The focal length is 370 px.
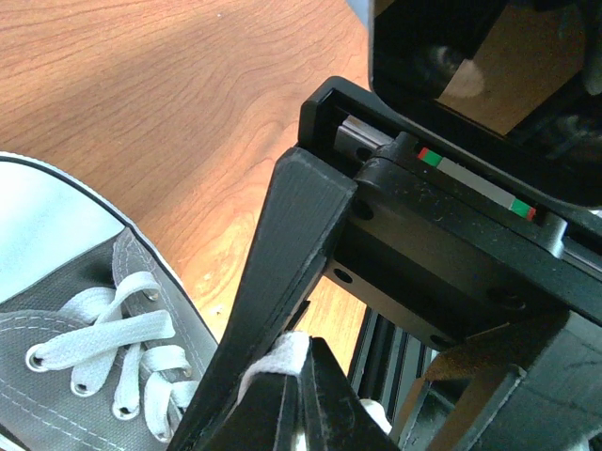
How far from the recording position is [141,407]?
4.99 inches

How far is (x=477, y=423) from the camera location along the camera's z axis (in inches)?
2.78

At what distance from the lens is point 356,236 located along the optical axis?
11.6 centimetres

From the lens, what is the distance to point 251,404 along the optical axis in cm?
6.1

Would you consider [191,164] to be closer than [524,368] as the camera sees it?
No

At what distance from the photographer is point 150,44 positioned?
0.813 feet

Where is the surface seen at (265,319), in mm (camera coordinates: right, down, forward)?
(-7, 20, 79)

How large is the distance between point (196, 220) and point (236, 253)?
34 millimetres

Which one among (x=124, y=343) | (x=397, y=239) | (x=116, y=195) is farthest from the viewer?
(x=116, y=195)

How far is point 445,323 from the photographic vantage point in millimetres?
115

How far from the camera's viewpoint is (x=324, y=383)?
2.69 inches

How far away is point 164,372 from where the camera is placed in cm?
12.8

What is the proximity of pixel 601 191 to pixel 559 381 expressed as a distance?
0.118 ft

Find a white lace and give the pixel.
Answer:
(280, 361)

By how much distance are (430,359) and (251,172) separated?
24.7 centimetres

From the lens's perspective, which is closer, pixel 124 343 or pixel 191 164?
pixel 124 343

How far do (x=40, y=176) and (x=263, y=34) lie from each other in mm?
269

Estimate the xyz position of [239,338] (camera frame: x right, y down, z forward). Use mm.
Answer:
(-13, 24, 80)
